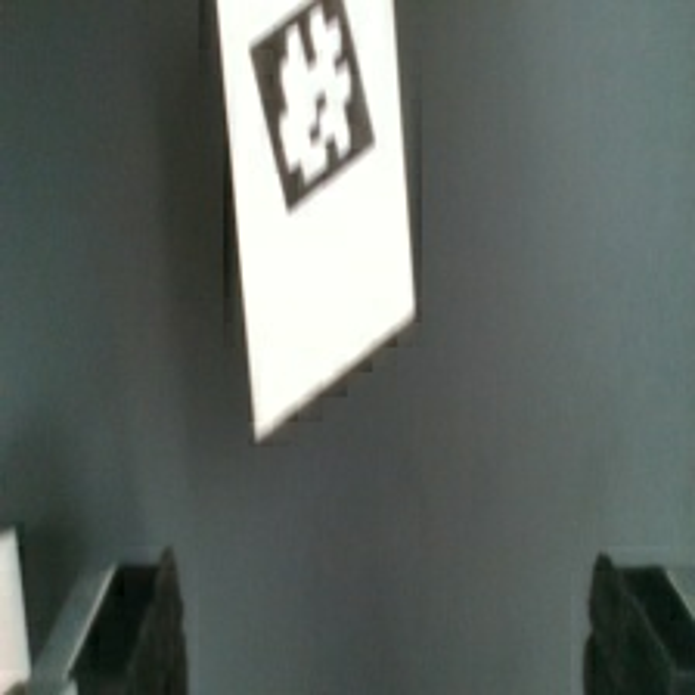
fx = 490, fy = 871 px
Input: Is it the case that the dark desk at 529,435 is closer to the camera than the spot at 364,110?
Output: No
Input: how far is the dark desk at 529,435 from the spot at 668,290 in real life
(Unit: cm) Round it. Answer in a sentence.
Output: The estimated distance from the dark desk at 529,435 to the spot at 668,290 is 5 cm.
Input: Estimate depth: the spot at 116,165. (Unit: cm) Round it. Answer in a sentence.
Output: The camera sees the spot at 116,165 at a depth of 13 cm.
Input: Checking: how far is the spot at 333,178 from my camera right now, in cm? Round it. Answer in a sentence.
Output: Seen from the camera, the spot at 333,178 lies at a depth of 10 cm.
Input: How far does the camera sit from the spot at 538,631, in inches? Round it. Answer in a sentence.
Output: Looking through the camera, the spot at 538,631 is about 5 in away.
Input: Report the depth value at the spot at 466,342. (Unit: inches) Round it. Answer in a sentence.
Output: The distance from the camera to the spot at 466,342 is 5 in.
